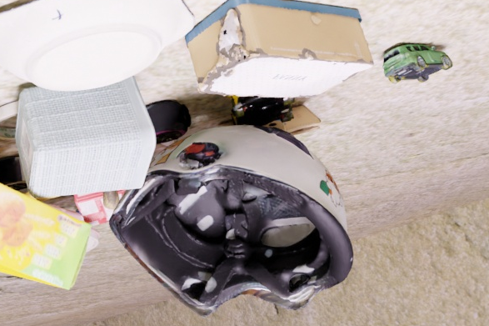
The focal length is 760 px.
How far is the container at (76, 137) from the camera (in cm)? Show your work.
Endpoints: (14, 137), (156, 137)
True size ~ 13.5 cm
Size in the image = 156 - 14 = 142 px
Depth = focal length * true size / size in the image = 760 * 13.5 / 142 = 72.3 cm
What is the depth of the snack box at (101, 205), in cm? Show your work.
Endpoints: (73, 197), (125, 191)
True size ~ 7.6 cm
Size in the image = sqrt((125 - 73)**2 + (197 - 191)**2) = 52 px
Depth = focal length * true size / size in the image = 760 * 7.6 / 52 = 111.1 cm
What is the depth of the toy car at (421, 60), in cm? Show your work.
Endpoints: (383, 63), (452, 62)
True size ~ 7.8 cm
Size in the image = sqrt((452 - 383)**2 + (63 - 62)**2) = 69 px
Depth = focal length * true size / size in the image = 760 * 7.8 / 69 = 85.9 cm
